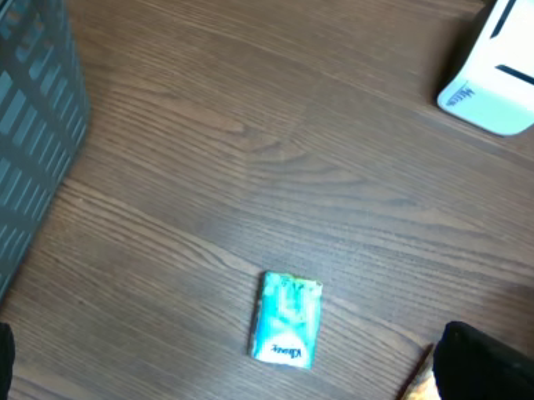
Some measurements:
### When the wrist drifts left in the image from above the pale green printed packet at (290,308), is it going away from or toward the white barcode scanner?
Away from.

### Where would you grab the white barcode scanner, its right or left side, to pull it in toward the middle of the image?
Left.

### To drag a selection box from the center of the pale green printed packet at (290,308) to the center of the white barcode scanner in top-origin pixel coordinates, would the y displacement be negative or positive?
Negative.

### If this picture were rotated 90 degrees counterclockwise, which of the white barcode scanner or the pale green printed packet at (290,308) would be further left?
The white barcode scanner.

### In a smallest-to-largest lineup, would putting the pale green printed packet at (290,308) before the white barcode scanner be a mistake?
No.

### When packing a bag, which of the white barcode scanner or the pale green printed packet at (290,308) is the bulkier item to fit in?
The white barcode scanner.

